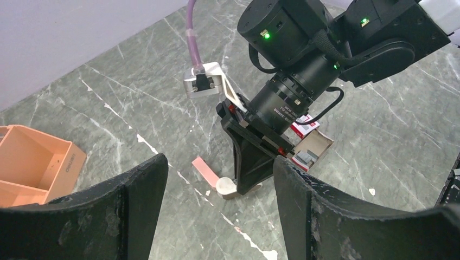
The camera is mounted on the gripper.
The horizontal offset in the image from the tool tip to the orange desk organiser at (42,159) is 30.7 cm left.
